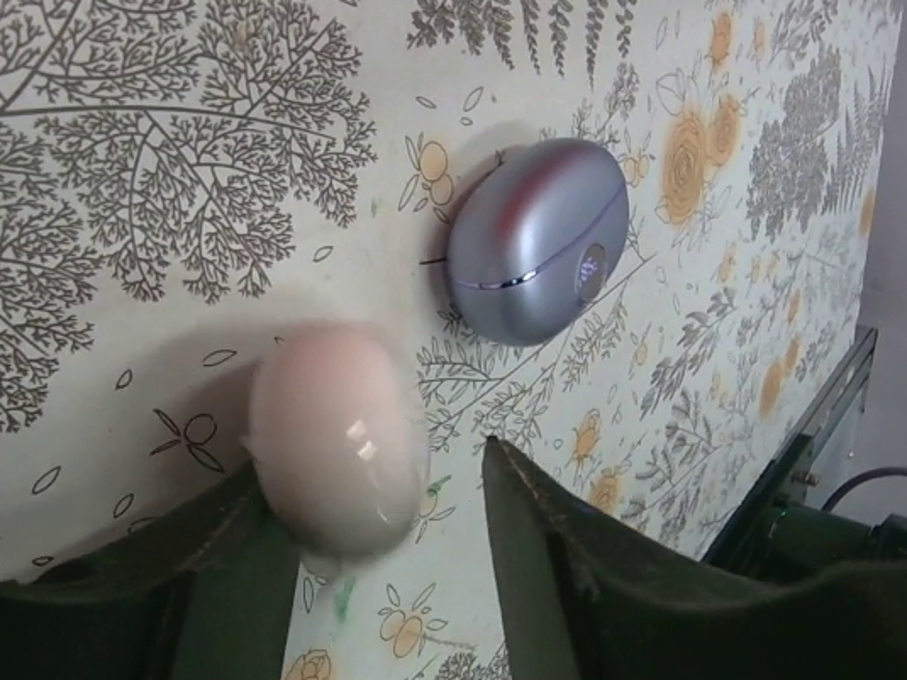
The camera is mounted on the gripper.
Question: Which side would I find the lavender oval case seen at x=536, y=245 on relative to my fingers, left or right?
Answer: Right for the lavender oval case seen at x=536, y=245.

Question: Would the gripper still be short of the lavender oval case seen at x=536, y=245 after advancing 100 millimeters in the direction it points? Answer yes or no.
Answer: no

